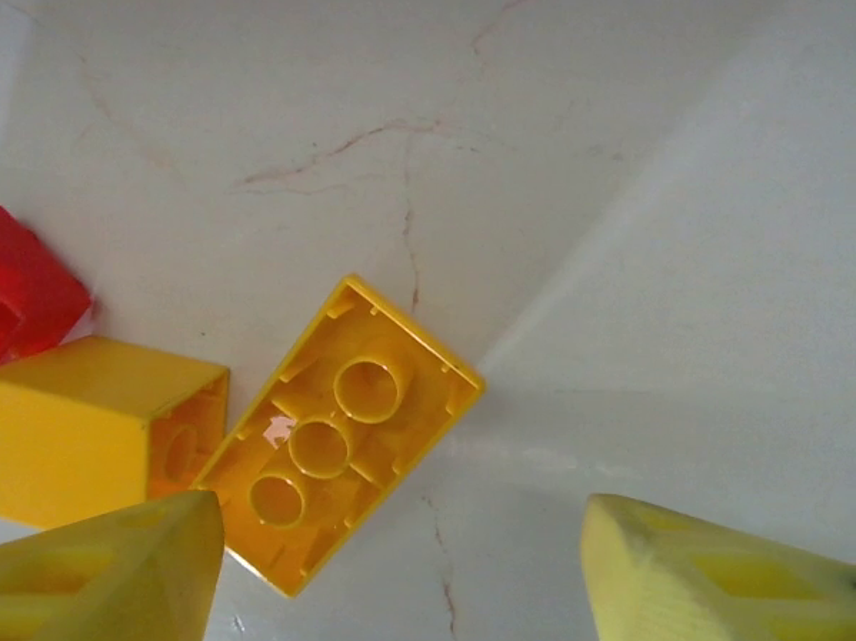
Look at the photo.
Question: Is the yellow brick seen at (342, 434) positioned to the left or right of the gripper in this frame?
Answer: left

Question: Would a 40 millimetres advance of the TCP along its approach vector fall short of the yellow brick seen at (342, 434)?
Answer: no

